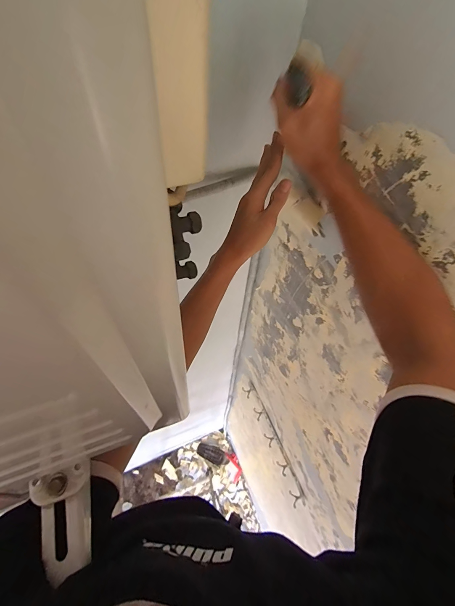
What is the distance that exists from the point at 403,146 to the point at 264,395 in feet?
2.991

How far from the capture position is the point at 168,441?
2086 mm

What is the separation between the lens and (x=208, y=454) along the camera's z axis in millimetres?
2263

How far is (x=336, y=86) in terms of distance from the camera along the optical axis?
290mm

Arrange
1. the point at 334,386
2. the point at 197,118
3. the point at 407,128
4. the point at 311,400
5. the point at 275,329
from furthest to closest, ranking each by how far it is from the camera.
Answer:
the point at 275,329
the point at 311,400
the point at 334,386
the point at 407,128
the point at 197,118

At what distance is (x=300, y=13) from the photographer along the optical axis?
1.184ft

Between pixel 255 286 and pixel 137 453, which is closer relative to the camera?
pixel 255 286

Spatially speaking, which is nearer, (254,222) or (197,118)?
(197,118)

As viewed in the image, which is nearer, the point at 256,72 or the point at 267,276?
the point at 256,72

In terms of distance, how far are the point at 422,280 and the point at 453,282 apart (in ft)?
0.173

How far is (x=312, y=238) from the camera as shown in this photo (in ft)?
1.608

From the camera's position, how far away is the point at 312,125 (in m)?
0.311

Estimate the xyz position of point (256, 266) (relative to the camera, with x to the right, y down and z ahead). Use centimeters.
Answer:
(7.5, -9.6, 73.5)

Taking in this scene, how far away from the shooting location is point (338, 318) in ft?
1.604

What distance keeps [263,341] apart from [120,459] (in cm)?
58.8

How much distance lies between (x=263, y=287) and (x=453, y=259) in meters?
0.485

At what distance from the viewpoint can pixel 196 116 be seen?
0.121m

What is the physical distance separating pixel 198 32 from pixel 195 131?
0.105 ft

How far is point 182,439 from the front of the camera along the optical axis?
220.0cm

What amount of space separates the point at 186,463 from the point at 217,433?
1.083ft

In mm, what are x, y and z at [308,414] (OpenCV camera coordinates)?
(204, 281, 714)

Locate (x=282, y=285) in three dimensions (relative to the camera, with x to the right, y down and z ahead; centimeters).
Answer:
(12.7, -3.9, 65.0)

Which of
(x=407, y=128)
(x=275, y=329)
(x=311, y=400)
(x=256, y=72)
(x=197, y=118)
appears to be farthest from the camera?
(x=275, y=329)
